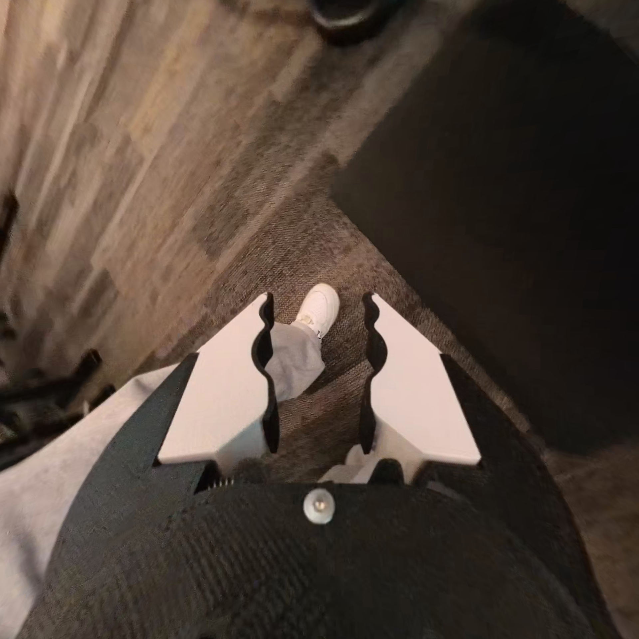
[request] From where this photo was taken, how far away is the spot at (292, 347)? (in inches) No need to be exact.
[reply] 23 inches
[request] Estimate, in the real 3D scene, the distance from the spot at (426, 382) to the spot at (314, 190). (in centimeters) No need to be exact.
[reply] 74 centimeters
